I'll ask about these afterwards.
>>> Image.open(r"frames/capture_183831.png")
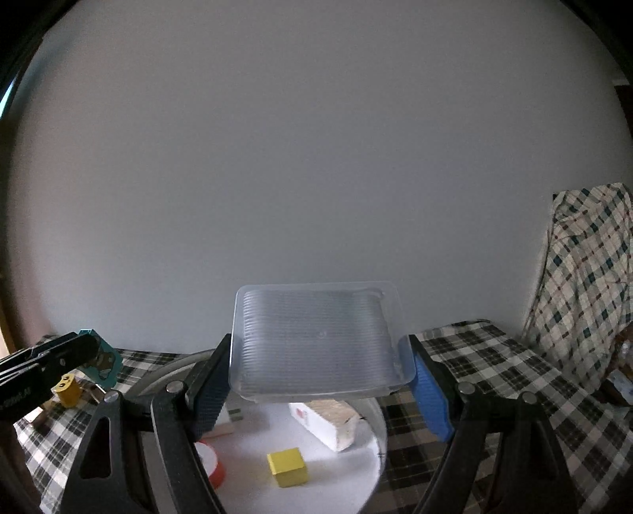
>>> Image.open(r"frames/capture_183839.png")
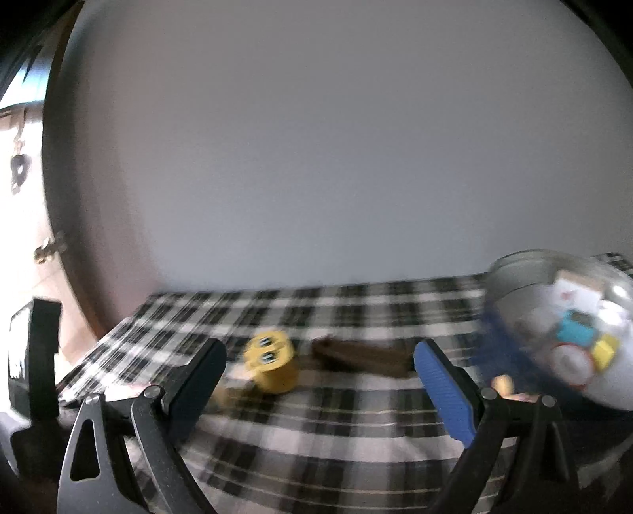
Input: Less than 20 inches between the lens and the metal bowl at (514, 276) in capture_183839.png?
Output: yes
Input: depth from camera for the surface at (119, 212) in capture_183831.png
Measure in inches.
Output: 12.3 inches
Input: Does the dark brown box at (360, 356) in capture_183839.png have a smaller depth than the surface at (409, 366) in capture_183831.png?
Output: no
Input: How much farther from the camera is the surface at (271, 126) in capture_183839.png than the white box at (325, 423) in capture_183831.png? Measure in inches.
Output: 4.1 inches
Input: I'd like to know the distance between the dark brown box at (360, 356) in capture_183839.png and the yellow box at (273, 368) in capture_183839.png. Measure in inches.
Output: 3.1 inches
